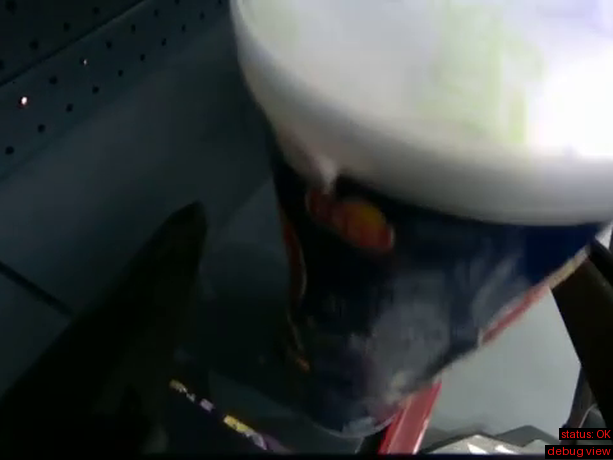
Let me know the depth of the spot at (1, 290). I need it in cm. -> 25.2 cm
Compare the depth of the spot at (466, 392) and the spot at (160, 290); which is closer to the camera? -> the spot at (160, 290)
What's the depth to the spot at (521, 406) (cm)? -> 105.2 cm
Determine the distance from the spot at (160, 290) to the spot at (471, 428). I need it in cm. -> 115.1 cm
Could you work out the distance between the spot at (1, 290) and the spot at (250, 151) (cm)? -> 17.1 cm
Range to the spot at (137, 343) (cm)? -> 8.6 cm
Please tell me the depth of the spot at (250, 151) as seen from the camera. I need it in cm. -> 31.1 cm
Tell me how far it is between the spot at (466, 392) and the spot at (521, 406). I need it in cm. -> 14.2 cm
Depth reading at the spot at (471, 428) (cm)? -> 103.2 cm
